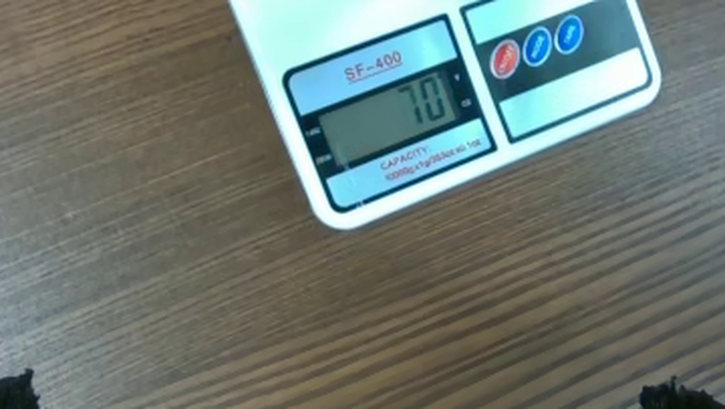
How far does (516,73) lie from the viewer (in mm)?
251

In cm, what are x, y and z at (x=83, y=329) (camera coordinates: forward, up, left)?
(23.9, -4.6, 10.2)

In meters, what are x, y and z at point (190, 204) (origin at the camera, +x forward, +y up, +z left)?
(0.248, 0.000, 0.065)

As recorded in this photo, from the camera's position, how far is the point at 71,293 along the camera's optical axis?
23.9cm

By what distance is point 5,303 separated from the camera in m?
0.24

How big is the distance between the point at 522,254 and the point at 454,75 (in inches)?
3.05

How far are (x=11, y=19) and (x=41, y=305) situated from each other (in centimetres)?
10.9

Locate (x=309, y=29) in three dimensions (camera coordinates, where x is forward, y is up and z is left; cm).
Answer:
(23.6, 6.4, 1.9)

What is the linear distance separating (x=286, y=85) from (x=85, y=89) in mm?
79

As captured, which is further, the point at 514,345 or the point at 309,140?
the point at 514,345

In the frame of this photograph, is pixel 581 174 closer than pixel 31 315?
No

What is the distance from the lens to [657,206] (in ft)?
0.90

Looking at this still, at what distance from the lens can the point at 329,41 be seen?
0.777 feet

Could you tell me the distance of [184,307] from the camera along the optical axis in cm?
24.5

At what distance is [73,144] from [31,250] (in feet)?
0.14

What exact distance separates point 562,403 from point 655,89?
0.13 m

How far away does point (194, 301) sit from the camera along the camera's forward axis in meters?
0.24

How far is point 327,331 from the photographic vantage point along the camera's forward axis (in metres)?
0.25

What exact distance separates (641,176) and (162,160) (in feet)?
0.64

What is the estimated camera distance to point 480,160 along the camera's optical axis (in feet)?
0.82

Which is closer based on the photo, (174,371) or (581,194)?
(174,371)
